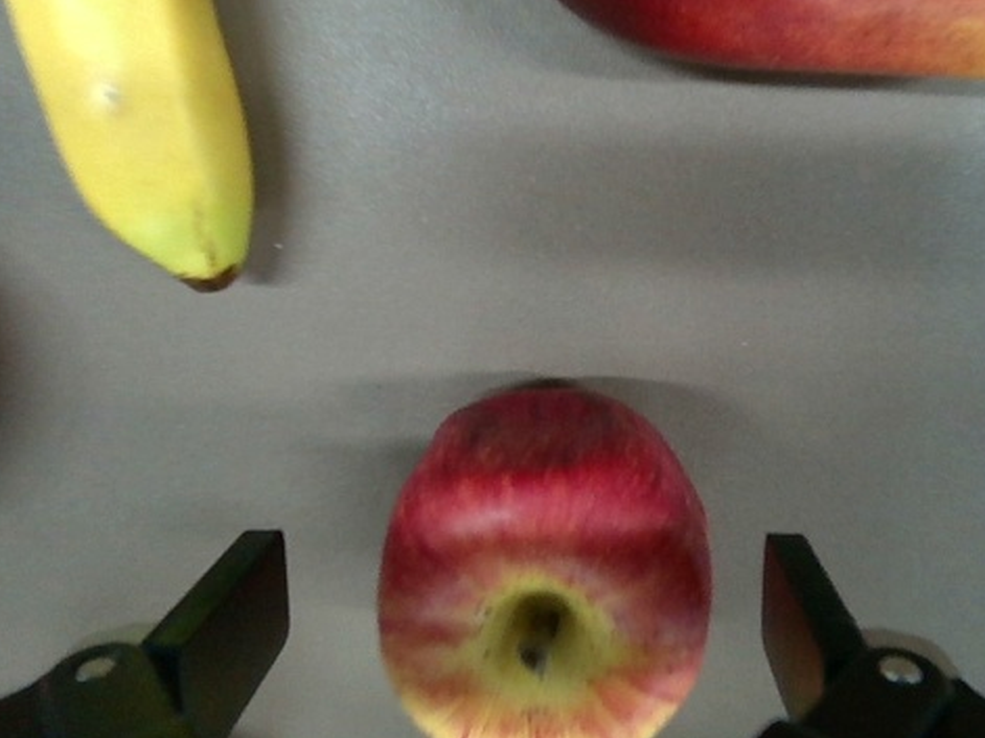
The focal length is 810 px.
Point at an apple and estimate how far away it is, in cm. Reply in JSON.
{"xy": [548, 571], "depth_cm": 14.0}
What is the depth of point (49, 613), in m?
0.211
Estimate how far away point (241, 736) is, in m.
0.218
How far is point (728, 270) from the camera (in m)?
0.194
